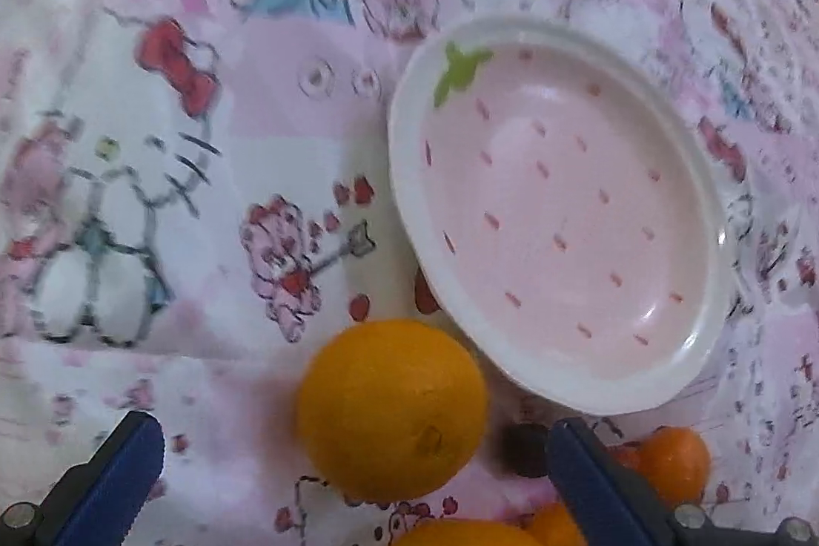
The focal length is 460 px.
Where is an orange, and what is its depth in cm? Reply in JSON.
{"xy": [393, 399], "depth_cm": 12.5}
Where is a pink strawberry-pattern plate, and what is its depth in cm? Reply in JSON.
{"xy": [558, 201], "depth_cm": 20.3}
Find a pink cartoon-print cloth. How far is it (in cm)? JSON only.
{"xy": [179, 17], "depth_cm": 16.2}
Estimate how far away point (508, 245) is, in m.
0.192
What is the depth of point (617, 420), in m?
0.185
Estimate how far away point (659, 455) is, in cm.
16.4
